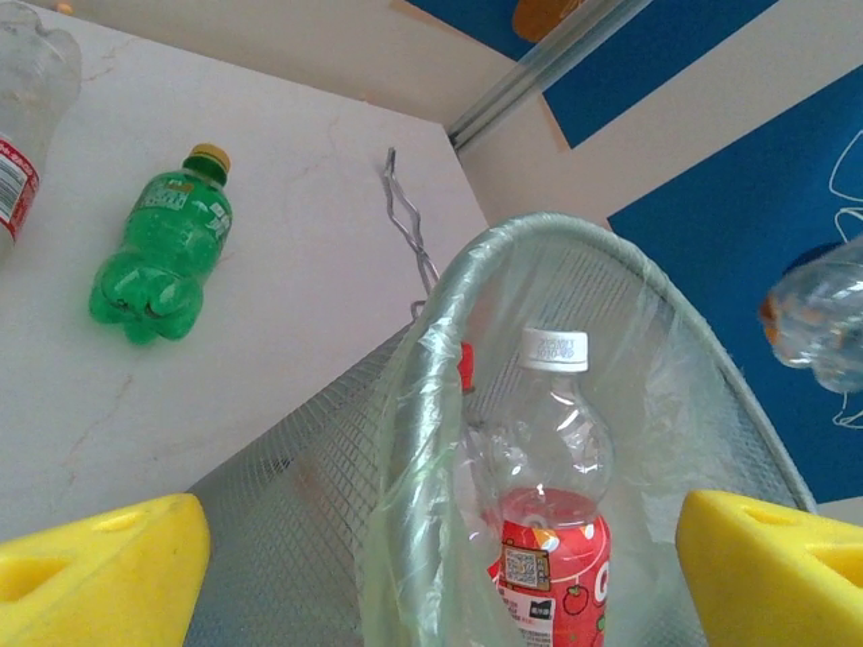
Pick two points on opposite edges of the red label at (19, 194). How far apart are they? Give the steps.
Physical span ≈ 4.3 cm
Edge pixels: (19, 152), (19, 231)
Apparent span = 231 - 152 = 79 px
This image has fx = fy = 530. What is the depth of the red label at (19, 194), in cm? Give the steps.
Depth = focal length · physical span / apparent span = 530 · 4.3 / 79 = 28.8 cm
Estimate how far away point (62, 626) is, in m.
0.061
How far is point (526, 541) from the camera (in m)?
0.227
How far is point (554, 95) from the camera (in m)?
0.747
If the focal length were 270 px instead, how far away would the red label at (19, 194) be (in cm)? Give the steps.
Depth = focal length · physical span / apparent span = 270 · 4.3 / 79 = 14.7 cm
